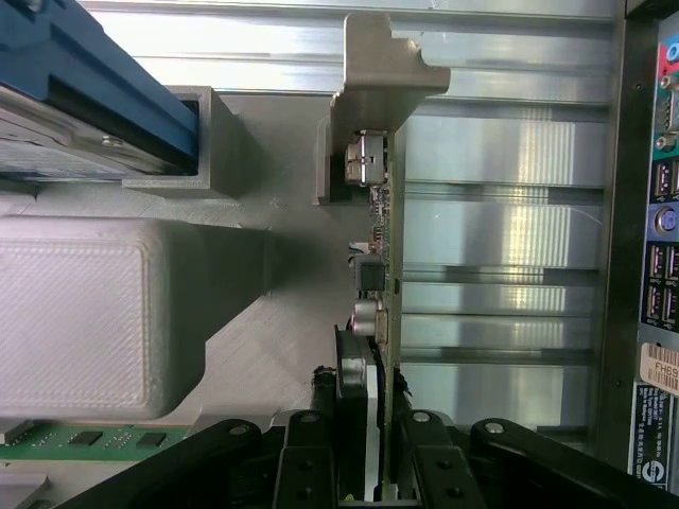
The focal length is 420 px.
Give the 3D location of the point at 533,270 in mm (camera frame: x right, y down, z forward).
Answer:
(93, 6, 200)

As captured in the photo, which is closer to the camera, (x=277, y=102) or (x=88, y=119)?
(x=88, y=119)

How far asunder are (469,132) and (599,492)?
0.158 metres

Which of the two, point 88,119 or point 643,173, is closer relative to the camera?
point 88,119

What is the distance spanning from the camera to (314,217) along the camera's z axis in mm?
194

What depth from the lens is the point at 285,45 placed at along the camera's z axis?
0.194 metres

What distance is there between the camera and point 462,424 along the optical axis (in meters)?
0.204

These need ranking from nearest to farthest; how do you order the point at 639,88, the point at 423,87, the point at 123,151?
the point at 423,87, the point at 123,151, the point at 639,88

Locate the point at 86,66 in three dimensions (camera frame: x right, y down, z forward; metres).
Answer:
(-0.053, -0.041, 0.087)

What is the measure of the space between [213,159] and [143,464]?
10.8cm

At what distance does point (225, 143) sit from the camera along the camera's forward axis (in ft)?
0.552

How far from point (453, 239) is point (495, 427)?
11.2 cm

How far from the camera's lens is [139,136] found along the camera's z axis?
11.5cm

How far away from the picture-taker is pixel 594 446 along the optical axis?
7.72 inches

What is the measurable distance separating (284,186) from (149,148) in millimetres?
76

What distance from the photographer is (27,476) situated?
0.197m

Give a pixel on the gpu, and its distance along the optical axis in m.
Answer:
(386,265), 0.125 m

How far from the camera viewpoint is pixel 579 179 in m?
0.197
